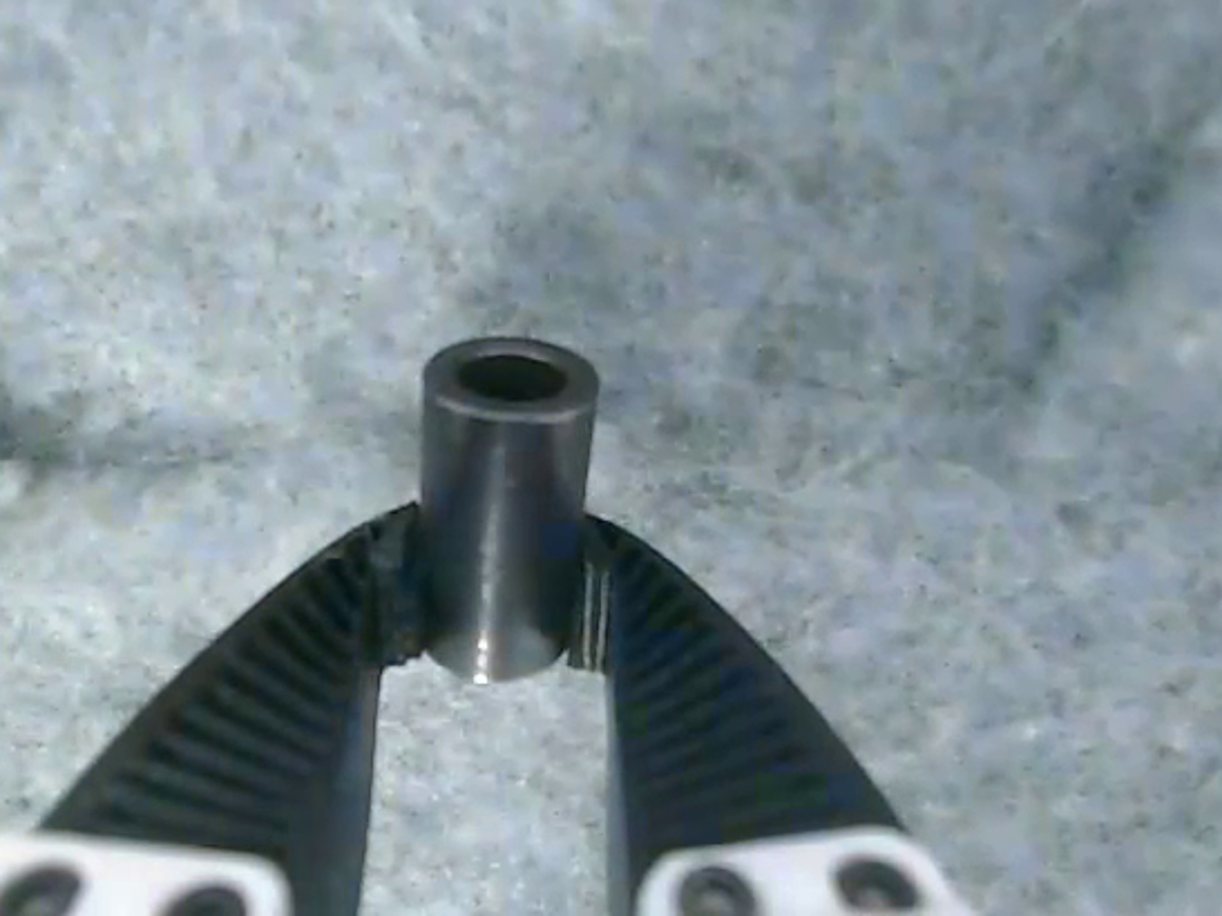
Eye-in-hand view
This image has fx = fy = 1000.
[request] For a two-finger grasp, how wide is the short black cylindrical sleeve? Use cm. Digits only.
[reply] 1.9
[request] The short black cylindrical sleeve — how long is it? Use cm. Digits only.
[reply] 4.0
